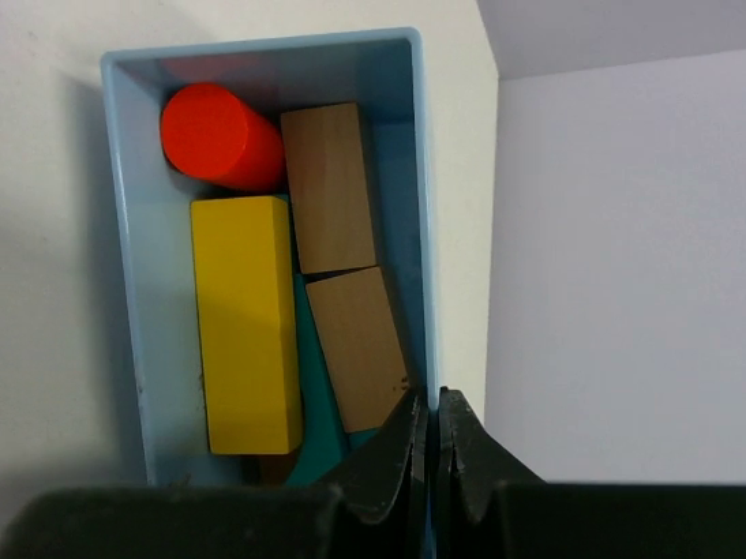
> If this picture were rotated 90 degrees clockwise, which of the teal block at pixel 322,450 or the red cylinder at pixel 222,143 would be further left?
The teal block.
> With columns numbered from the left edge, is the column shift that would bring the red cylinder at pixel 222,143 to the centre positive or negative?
Positive.
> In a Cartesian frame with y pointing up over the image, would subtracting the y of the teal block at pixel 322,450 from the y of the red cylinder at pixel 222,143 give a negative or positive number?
Positive.
